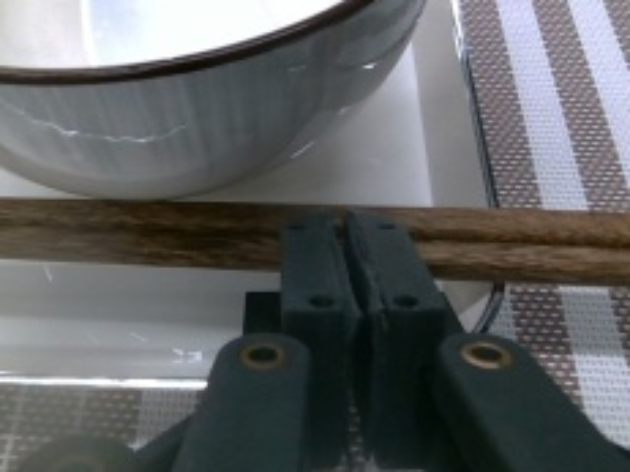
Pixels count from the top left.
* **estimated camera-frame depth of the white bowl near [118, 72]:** 7.3 centimetres
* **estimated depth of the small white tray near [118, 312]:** 12.6 centimetres
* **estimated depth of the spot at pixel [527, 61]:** 16.9 centimetres
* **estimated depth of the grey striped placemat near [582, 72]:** 16.7 centimetres
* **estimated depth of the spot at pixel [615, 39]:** 17.3 centimetres
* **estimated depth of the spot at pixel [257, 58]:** 7.7 centimetres
